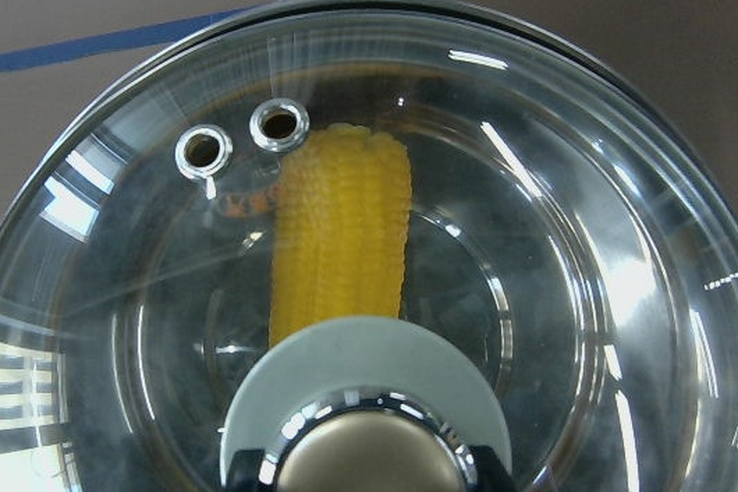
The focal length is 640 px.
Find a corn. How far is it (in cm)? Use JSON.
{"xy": [339, 237], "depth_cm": 22.4}
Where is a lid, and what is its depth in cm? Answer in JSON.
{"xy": [563, 261], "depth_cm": 25.0}
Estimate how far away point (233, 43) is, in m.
0.190
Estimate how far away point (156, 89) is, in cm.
19.2
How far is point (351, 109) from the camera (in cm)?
22.0
